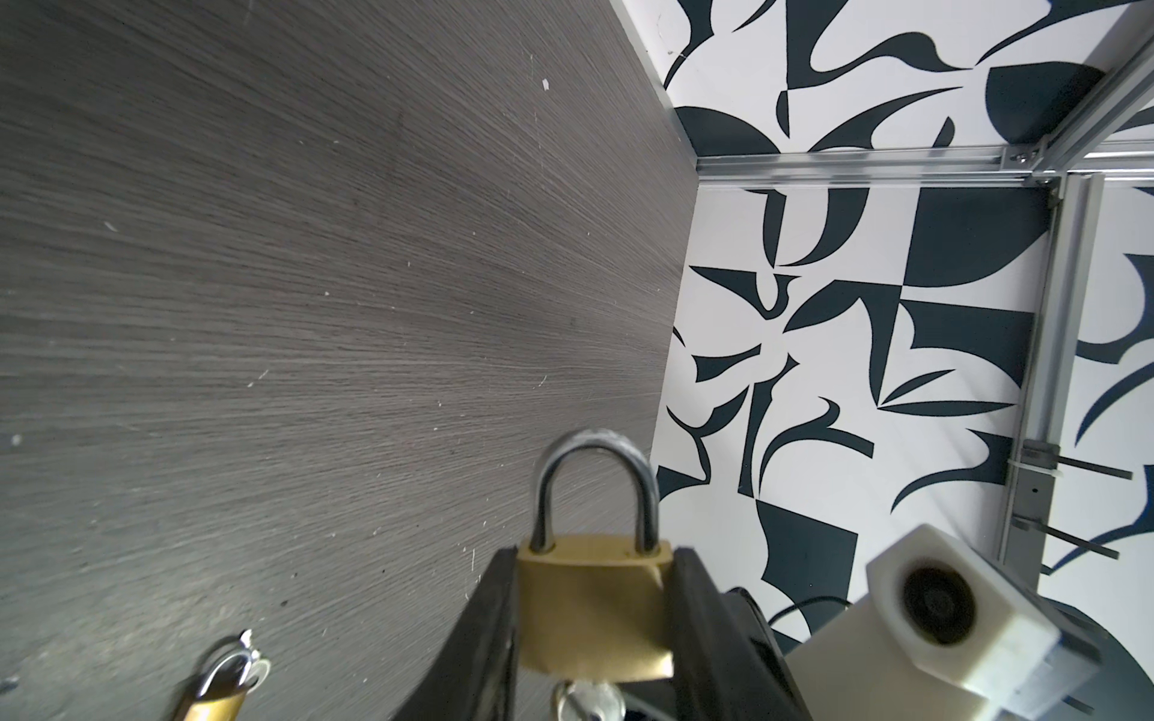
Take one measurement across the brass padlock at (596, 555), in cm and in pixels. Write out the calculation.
Physical size ≈ 3.3 cm
Edges: (517, 556), (672, 555)
Size in the image = √((672 − 517)² + (556 − 555)²) = 155 px
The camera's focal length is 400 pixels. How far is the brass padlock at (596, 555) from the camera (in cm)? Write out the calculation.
Depth = focal length × physical size / size in the image = 400 × 3.3 / 155 = 8.5 cm
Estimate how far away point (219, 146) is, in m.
0.145
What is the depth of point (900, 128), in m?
0.515
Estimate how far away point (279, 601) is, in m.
0.187
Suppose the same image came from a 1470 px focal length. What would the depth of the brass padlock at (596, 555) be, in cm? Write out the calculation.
Depth = focal length × physical size / size in the image = 1470 × 3.3 / 155 = 31.3 cm
